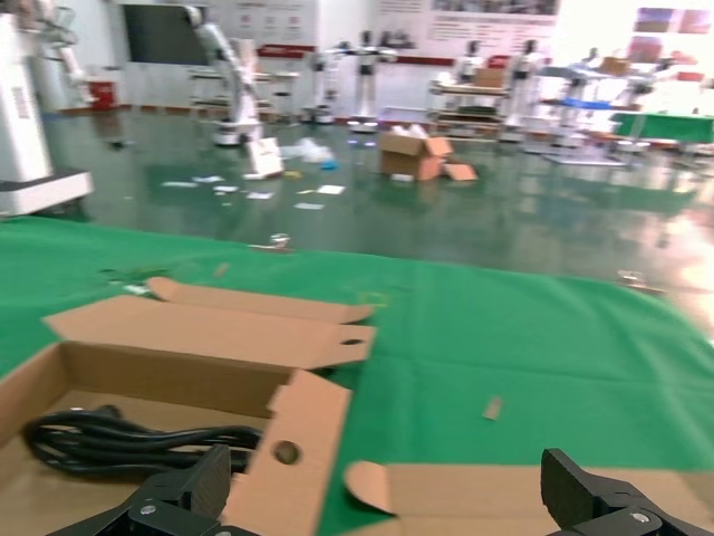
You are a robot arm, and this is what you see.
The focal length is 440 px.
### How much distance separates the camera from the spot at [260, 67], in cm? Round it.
568

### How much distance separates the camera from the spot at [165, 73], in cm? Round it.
564

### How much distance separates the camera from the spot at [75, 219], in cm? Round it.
285

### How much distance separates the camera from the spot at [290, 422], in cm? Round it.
32

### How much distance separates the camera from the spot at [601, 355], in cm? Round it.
52

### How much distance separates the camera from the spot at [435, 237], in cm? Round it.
293

